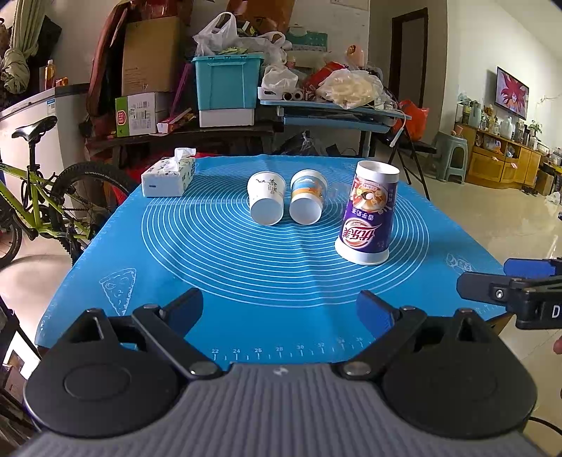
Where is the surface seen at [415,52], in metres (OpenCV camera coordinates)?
(1.657, -2.221, 2.416)

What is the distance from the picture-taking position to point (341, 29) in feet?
4.17

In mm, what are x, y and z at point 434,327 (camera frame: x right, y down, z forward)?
(58, 37, 83)

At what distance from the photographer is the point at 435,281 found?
0.30 metres

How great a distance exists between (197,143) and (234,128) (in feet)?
0.70

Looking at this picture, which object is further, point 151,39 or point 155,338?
point 151,39

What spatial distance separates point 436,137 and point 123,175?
263.3 cm

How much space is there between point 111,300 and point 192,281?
101 mm

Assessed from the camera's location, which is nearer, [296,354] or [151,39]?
[296,354]

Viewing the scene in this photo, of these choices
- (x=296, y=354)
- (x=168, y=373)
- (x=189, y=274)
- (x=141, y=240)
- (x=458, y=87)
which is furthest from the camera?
(x=458, y=87)

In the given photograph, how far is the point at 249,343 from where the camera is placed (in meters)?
0.22

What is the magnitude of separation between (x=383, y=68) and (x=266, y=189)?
3.61 m

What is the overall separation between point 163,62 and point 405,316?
4.382 ft

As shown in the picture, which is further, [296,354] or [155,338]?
[296,354]

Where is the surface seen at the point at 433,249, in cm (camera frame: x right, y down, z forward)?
(23.5, 2.9, 35.9)

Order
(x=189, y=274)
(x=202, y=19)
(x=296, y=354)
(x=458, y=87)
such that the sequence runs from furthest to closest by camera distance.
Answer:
1. (x=458, y=87)
2. (x=202, y=19)
3. (x=189, y=274)
4. (x=296, y=354)

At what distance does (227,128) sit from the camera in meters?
1.14

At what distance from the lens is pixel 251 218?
0.42 meters

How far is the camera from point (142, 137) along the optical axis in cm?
106.3

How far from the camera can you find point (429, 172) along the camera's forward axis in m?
2.23

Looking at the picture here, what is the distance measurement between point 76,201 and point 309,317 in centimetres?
92.0

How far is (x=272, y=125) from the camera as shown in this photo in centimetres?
116.9

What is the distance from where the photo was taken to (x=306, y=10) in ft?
3.92
